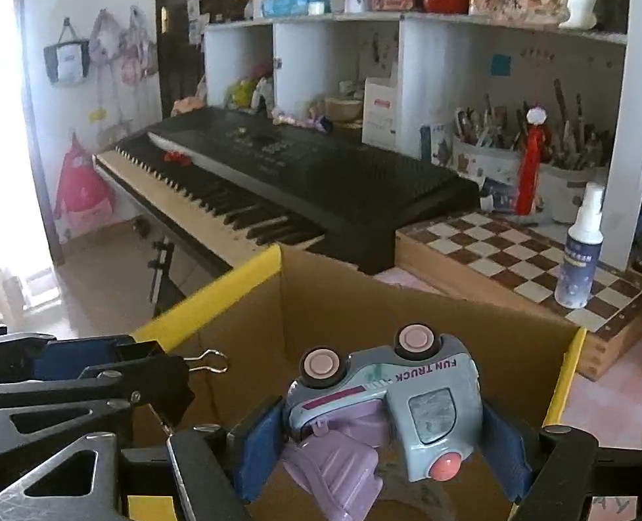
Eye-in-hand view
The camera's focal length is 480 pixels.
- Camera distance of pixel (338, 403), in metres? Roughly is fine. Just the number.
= 0.12
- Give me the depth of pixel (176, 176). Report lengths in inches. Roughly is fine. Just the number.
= 35
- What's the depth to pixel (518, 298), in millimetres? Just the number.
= 440
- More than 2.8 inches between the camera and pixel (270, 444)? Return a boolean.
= true
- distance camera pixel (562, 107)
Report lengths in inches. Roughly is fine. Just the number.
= 27
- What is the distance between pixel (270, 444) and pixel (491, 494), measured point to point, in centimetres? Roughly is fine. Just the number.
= 25
